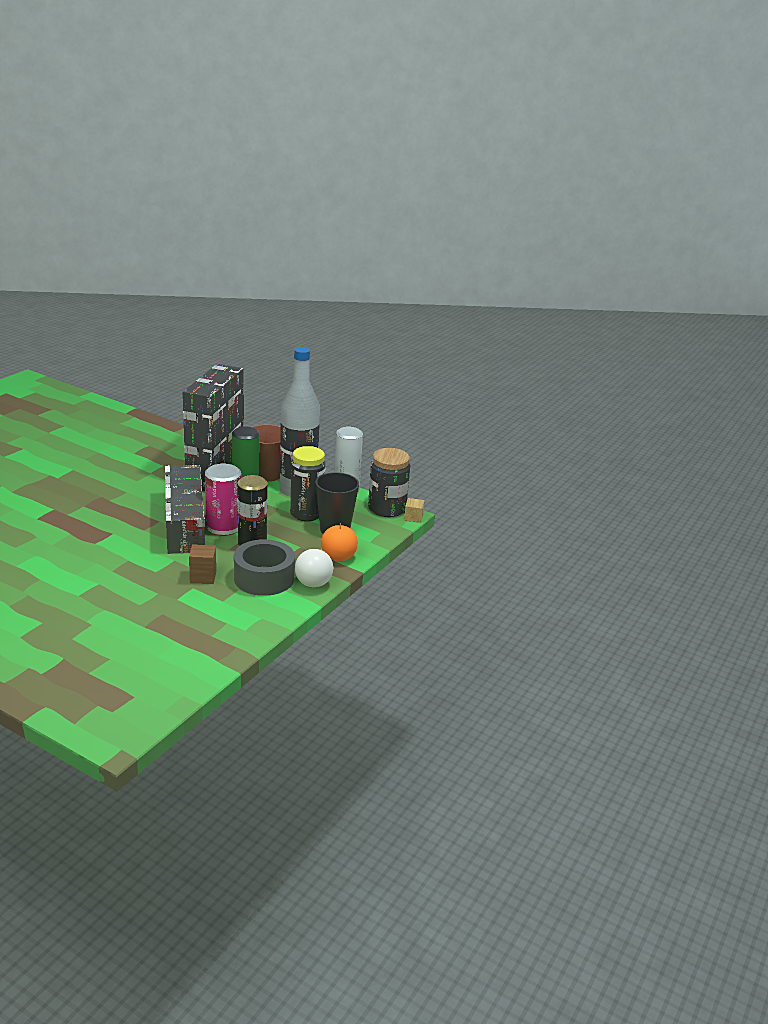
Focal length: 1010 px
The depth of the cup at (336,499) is 1.9 m.
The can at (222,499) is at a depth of 1.8 m.
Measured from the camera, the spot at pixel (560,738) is 2.4 m away.
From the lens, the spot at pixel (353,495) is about 1.9 m away.
